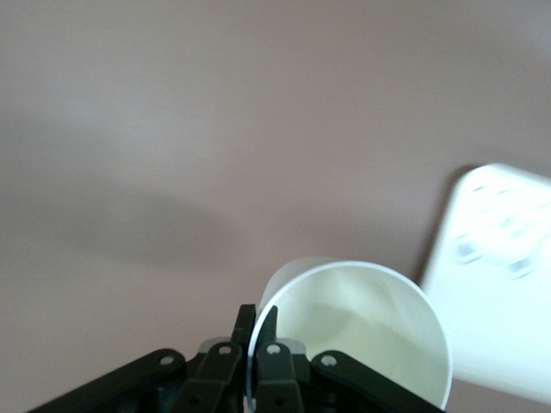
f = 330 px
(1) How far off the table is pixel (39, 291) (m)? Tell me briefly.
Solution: It's 0.000 m up.
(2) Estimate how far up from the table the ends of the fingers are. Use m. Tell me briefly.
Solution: I'd estimate 0.181 m.
